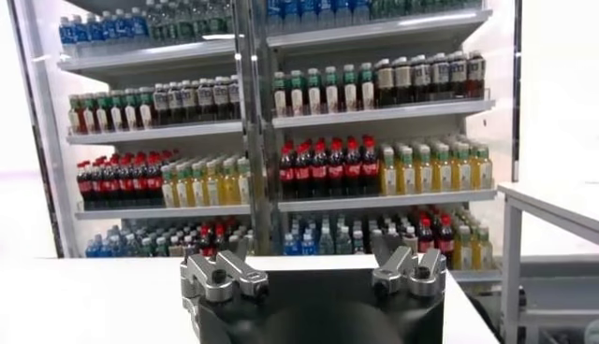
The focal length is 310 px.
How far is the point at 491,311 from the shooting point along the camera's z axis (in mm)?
1245

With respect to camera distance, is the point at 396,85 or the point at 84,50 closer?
the point at 396,85

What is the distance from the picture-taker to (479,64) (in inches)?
46.68

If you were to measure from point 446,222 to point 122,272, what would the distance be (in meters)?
1.148

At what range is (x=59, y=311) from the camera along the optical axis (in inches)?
18.87

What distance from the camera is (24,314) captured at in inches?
18.92

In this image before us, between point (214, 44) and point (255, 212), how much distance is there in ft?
2.365

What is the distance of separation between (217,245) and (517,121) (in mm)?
1280

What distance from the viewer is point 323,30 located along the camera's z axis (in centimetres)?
126.0

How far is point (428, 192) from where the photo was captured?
1.250 m

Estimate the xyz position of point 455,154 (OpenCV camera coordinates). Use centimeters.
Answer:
(60.5, -8.4, 122.6)

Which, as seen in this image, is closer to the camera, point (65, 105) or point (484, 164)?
point (484, 164)

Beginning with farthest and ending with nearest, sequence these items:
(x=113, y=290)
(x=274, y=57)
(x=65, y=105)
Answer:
(x=65, y=105)
(x=274, y=57)
(x=113, y=290)

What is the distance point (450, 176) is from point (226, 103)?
3.220 ft

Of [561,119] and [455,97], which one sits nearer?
[455,97]

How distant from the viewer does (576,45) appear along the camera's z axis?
1.506 m

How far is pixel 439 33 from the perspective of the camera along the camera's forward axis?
4.233ft

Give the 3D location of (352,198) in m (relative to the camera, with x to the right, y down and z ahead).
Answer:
(0.202, 0.093, 1.268)

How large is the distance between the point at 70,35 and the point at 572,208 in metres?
1.986

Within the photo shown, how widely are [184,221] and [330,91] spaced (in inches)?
39.57

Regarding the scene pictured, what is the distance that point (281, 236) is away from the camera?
1.344 metres

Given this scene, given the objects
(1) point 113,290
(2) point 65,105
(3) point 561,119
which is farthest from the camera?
(2) point 65,105

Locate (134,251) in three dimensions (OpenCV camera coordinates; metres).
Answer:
(-0.798, 0.361, 1.460)
